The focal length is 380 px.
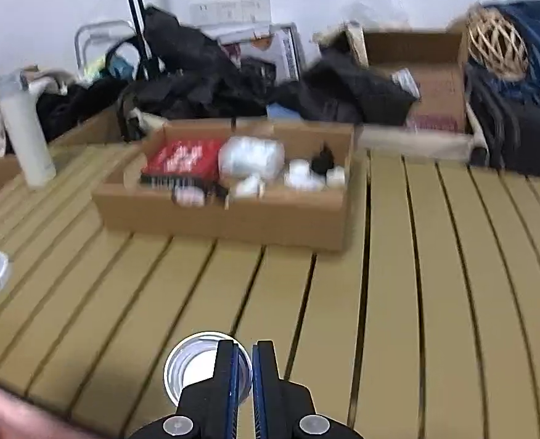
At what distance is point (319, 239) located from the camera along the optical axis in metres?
0.405

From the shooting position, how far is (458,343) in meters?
0.310

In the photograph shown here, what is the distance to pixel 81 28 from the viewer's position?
1.129 m

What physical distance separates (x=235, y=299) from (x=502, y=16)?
96.9 centimetres

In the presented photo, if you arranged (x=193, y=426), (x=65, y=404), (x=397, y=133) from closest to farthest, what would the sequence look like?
(x=193, y=426)
(x=65, y=404)
(x=397, y=133)

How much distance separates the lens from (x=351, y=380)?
0.292 metres

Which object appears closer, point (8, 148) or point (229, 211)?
point (229, 211)

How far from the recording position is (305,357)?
1.028 ft

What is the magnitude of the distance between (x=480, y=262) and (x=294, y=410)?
39.6 centimetres

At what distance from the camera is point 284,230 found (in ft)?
1.339

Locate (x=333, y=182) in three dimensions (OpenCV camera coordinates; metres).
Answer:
(0.091, -0.054, 0.534)

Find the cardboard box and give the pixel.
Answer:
(233, 205)

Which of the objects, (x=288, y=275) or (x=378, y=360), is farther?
(x=288, y=275)

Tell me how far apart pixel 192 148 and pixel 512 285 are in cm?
49.2

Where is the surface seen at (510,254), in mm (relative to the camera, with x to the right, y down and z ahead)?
(301, 36, 402)

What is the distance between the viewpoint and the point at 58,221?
0.518 metres

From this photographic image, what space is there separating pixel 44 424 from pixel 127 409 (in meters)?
0.085

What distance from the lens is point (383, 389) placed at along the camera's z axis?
0.919ft

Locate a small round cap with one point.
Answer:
[199, 372]
